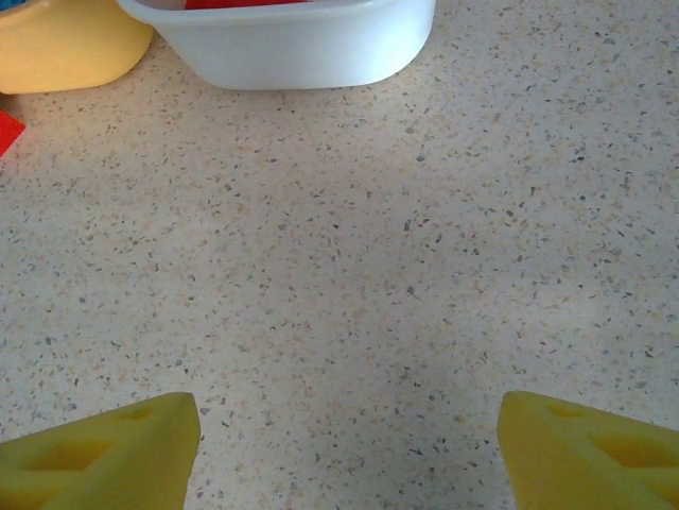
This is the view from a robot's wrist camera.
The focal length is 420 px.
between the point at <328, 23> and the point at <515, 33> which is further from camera point at <515, 33>
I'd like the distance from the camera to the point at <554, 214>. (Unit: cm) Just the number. 19.0
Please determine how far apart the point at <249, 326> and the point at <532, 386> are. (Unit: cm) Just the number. 12.8
